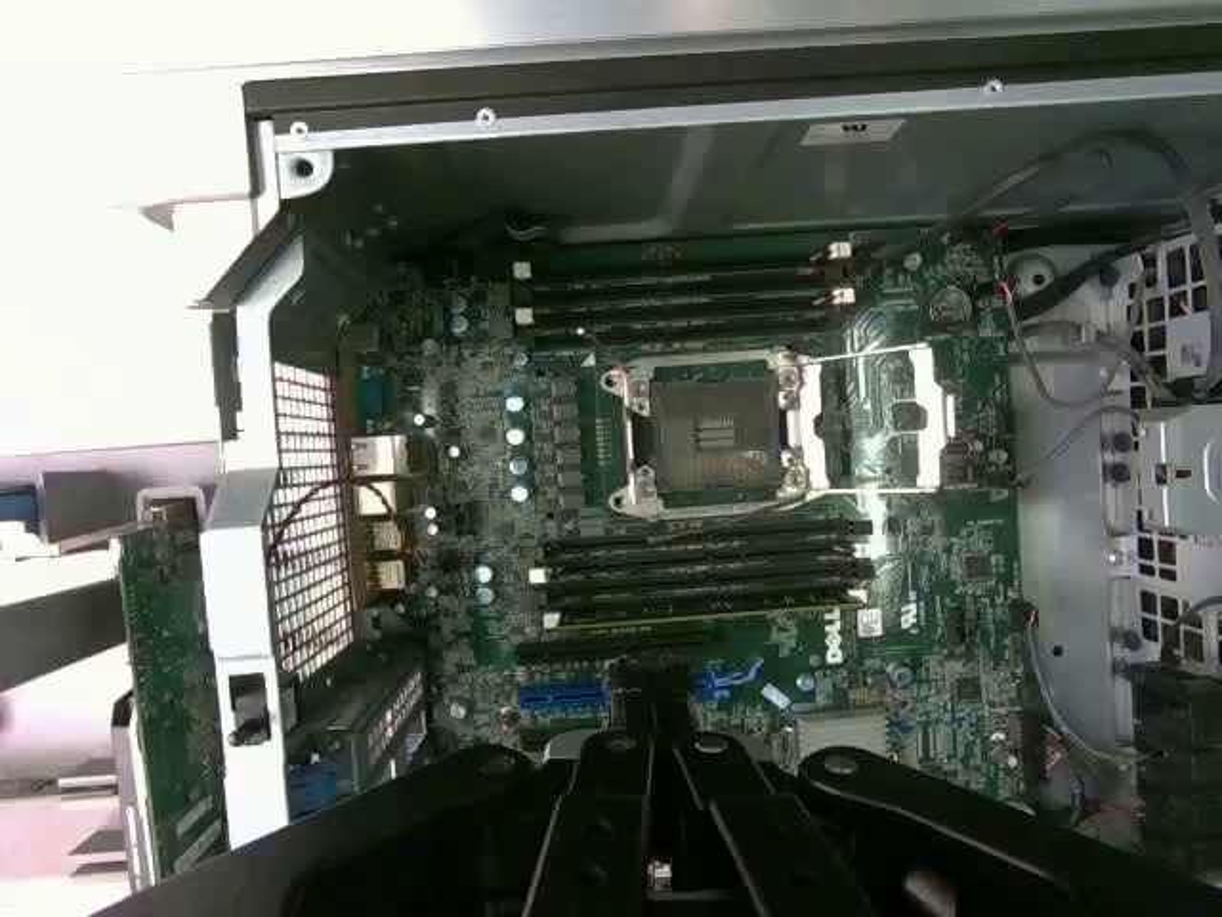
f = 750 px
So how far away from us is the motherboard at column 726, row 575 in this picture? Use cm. The depth is 35.1 centimeters.
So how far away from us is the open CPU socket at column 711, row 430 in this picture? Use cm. The depth is 34.9 centimeters.
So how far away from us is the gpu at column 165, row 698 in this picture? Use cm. The depth is 30.2 centimeters.
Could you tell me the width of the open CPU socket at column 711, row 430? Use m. Looks like 0.070 meters.
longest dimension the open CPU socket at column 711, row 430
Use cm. I'd put the open CPU socket at column 711, row 430 at 13.9 centimeters.
